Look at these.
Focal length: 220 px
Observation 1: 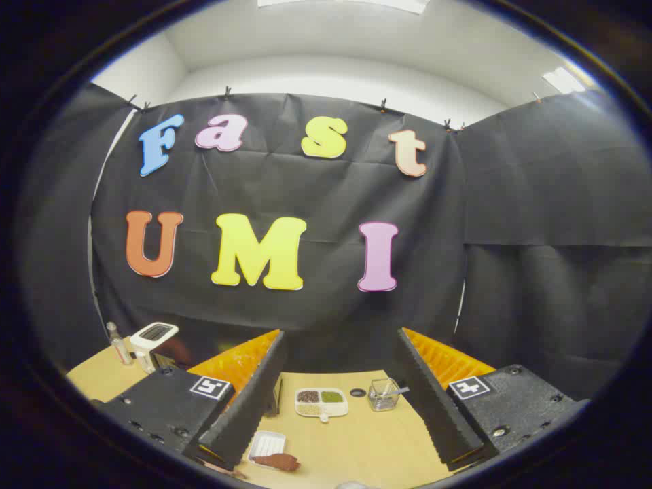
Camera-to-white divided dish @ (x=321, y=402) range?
approx. 500 mm

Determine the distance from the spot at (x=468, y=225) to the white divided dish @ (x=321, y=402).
approx. 996 mm

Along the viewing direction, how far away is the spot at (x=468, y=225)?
approx. 830 mm

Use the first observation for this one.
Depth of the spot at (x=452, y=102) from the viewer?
approx. 890 mm

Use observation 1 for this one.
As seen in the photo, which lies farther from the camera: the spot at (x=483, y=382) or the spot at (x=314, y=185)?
the spot at (x=314, y=185)

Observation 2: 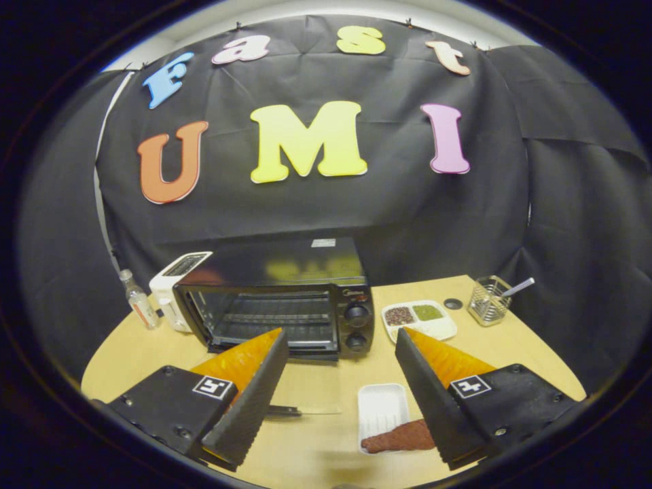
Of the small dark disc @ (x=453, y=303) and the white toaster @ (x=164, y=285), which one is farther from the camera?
the small dark disc

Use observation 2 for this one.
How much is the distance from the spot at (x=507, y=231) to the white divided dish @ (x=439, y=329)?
approx. 619 mm

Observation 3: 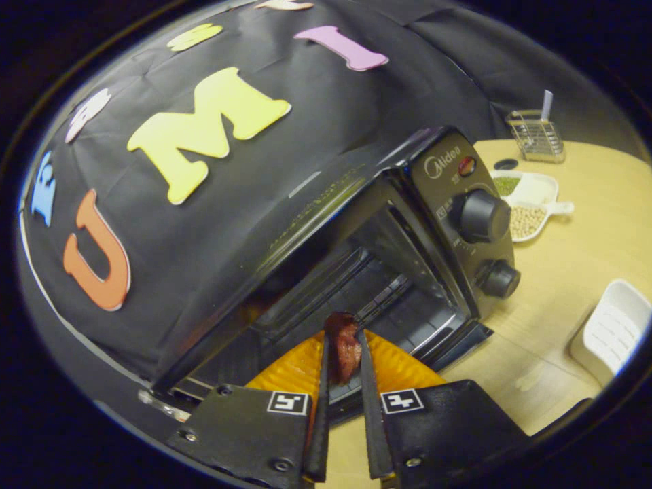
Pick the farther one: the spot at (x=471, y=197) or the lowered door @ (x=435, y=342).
the lowered door @ (x=435, y=342)

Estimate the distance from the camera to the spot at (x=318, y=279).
approx. 361 mm

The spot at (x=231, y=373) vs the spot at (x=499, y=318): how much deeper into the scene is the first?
approx. 45 mm

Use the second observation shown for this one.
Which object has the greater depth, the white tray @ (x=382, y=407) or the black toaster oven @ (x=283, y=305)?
the black toaster oven

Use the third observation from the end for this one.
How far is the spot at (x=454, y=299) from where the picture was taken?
approx. 813 mm

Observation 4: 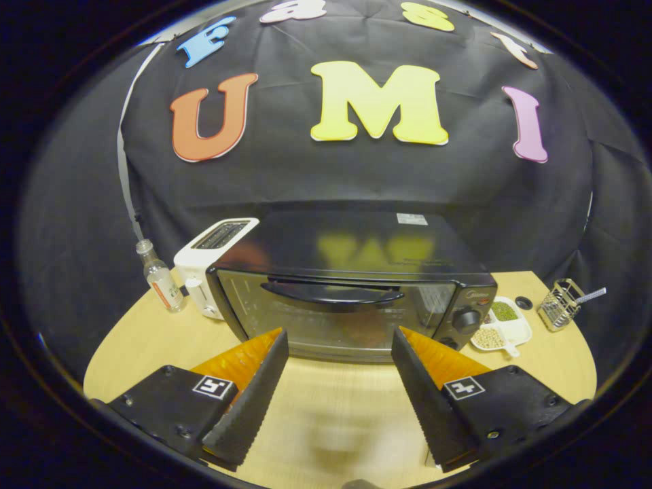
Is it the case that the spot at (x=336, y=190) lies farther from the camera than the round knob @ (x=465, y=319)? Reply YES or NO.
YES

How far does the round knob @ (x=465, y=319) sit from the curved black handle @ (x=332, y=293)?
approx. 155 mm

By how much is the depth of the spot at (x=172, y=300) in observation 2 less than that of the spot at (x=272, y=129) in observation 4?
110 mm

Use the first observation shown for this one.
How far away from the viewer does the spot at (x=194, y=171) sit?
approx. 776 mm

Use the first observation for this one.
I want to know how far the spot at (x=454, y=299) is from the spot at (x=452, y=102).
approx. 1325 mm

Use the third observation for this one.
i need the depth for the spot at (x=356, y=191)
approx. 94 mm

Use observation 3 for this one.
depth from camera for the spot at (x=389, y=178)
approx. 95 mm

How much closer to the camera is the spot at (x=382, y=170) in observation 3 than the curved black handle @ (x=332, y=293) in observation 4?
110 mm

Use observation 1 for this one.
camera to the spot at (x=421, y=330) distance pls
approx. 815 mm

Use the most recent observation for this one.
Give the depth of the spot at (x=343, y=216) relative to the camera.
approx. 396 mm

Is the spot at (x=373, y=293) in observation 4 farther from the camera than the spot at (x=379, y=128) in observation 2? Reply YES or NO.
NO

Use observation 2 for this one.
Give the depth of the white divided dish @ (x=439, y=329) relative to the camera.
approx. 395 mm

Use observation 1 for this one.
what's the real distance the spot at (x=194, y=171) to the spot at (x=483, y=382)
approx. 1061 mm

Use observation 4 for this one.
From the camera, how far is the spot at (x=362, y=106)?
approx. 457 mm

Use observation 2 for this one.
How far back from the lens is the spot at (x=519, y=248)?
approx. 661 mm

